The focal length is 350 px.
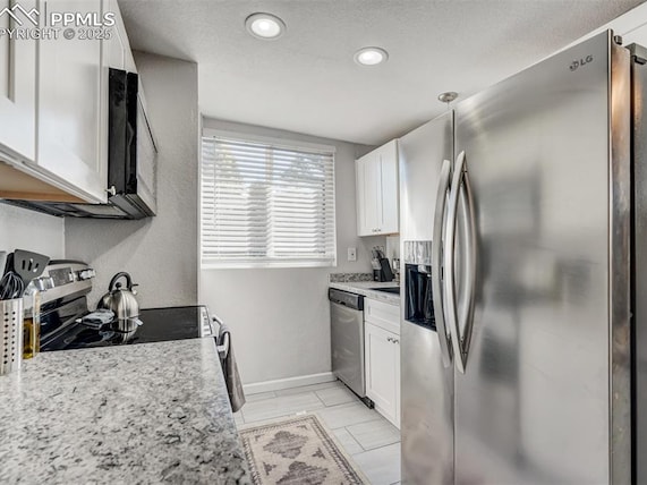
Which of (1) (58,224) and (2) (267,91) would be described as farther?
(2) (267,91)

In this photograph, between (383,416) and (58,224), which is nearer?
(58,224)

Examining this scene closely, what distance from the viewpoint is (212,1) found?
1536 millimetres

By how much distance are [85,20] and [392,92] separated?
1.88m

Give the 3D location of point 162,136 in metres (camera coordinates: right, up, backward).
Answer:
(-0.92, 0.61, -2.03)

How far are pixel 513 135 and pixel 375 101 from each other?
62.6 inches

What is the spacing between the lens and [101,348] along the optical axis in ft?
3.79

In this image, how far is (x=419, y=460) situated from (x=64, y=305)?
1.71 m

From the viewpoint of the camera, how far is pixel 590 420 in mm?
895

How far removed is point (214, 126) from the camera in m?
2.96

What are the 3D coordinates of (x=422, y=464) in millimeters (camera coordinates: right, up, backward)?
(452, -1013, -1566)

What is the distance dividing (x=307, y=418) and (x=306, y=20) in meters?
2.50

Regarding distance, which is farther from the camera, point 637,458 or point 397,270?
point 397,270

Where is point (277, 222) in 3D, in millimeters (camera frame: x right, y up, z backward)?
(-420, 181, -3173)

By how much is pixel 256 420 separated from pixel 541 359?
83.2 inches

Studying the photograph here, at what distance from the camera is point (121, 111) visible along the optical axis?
1.17 m

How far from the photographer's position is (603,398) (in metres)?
0.87

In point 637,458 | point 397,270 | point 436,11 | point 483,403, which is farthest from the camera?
point 397,270

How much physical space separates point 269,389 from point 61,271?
2.06 m

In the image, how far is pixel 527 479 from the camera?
1.07 metres

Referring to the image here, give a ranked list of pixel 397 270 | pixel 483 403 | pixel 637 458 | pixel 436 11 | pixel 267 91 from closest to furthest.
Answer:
1. pixel 637 458
2. pixel 483 403
3. pixel 436 11
4. pixel 267 91
5. pixel 397 270

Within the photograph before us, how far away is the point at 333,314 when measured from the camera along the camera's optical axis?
325 cm

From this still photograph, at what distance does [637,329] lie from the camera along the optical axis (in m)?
0.90
